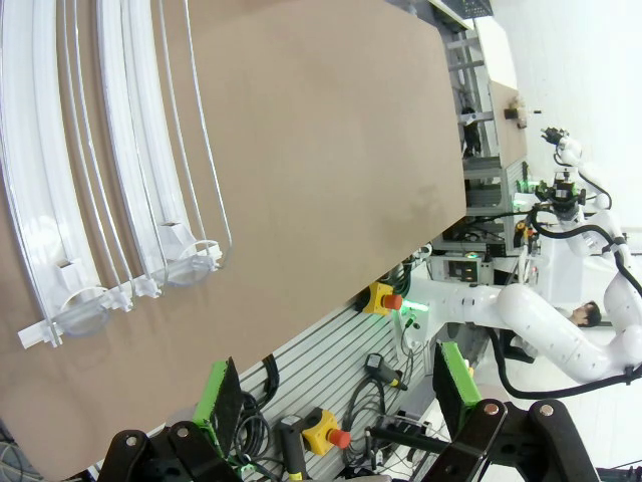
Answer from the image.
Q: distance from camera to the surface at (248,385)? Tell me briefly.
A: Its depth is about 0.636 m.
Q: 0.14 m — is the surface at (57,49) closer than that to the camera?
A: no
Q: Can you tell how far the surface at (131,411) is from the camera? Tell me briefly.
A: The surface at (131,411) sits about 0.335 m away.
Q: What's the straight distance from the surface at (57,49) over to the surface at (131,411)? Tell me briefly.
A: 0.388 m
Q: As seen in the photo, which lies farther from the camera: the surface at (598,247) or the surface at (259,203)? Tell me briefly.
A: The more distant is the surface at (598,247).
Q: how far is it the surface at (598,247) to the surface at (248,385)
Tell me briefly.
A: ~1.051 m
